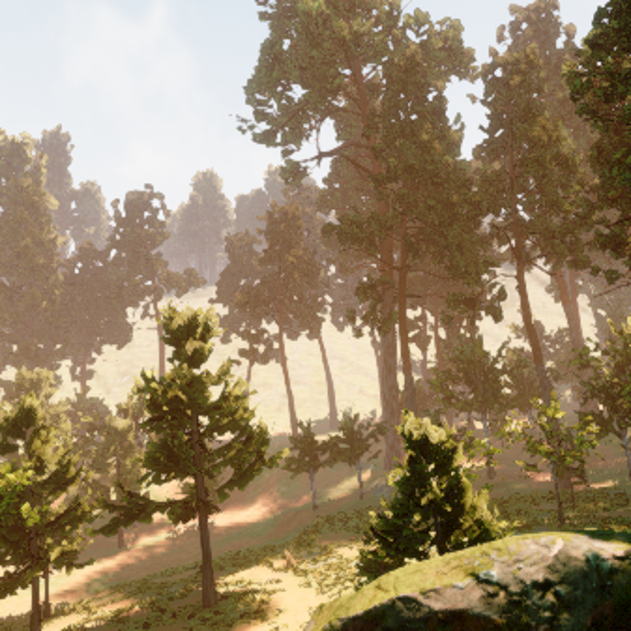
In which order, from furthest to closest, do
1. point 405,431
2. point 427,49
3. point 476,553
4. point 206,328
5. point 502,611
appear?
point 427,49 → point 206,328 → point 405,431 → point 476,553 → point 502,611

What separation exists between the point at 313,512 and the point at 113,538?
18.8 meters

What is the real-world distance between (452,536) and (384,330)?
30.6m

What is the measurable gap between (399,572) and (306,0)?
39.9 metres

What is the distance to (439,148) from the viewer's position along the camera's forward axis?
3827cm

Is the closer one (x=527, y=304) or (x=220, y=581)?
(x=220, y=581)

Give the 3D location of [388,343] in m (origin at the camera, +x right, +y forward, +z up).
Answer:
(6.10, 47.99, -1.96)

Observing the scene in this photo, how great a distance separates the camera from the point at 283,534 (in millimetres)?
38985

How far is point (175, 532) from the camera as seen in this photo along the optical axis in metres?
48.5

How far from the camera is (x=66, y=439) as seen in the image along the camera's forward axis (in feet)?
174

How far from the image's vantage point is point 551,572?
731 centimetres

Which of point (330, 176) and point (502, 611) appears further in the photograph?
point (330, 176)

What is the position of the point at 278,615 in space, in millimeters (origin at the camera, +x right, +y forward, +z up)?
(-990, 23513, -10321)

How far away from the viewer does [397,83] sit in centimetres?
4153

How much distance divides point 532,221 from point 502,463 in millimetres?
18233

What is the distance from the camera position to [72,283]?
7660 cm

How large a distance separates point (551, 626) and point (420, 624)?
1.56 m

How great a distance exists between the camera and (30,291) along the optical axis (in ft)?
240

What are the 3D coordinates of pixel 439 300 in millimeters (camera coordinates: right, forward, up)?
(12514, 58550, 1706)

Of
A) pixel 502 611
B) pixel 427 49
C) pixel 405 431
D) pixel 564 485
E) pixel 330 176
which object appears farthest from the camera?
pixel 330 176

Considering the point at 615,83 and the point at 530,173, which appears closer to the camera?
the point at 615,83

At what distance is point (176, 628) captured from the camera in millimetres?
24413

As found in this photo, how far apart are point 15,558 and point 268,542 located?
15443 mm
